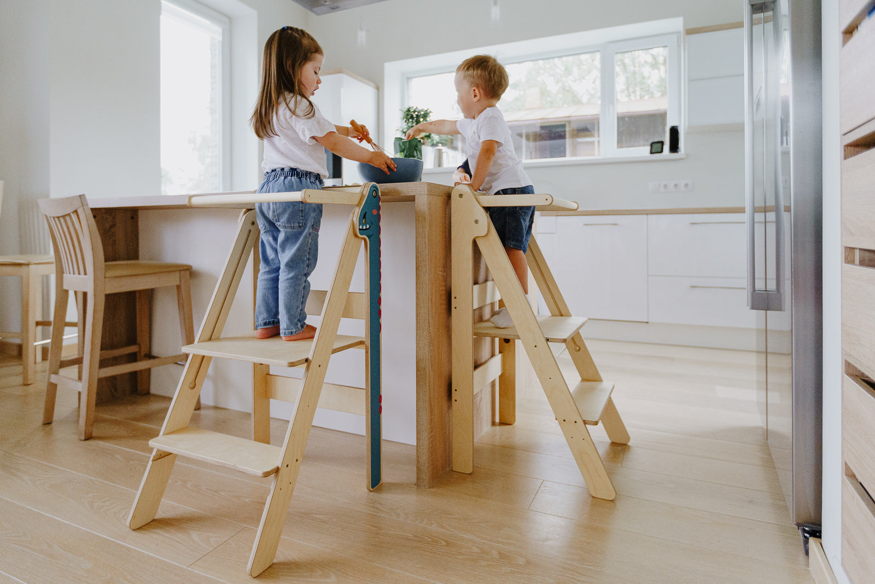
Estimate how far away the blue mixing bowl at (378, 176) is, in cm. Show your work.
Edges: (358, 172), (423, 168)
True size ≈ 18.6 cm
Size in pixels = √((423 - 358)² + (172 - 168)²) = 65 px
Focal length ≈ 550 px
Distance from the camera = focal length · true size / size in pixels = 550 · 18.6 / 65 = 157.4 cm
